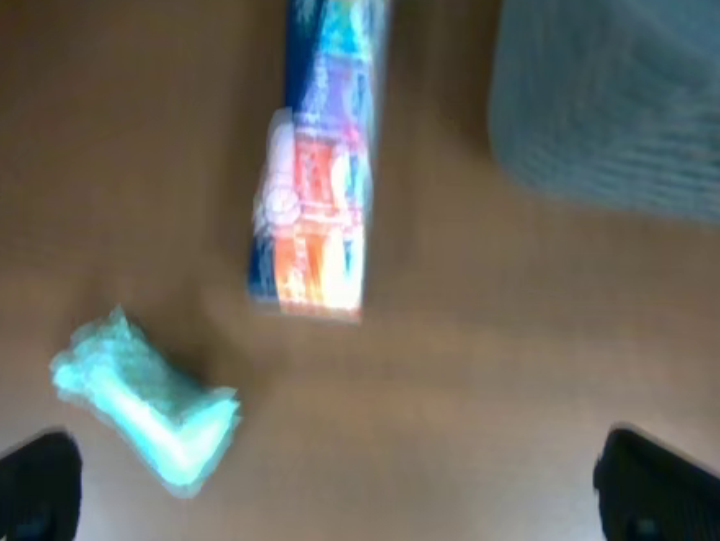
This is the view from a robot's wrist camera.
Horizontal direction for moving the wrapper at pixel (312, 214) to the mint green packet? (left/right) -> left
Considering only the vertical axis of the image, is the mint green packet down or up from the wrapper? -> down
If the gripper moves 50 cm forward, will its fingertips undershoot the mint green packet? -> No.
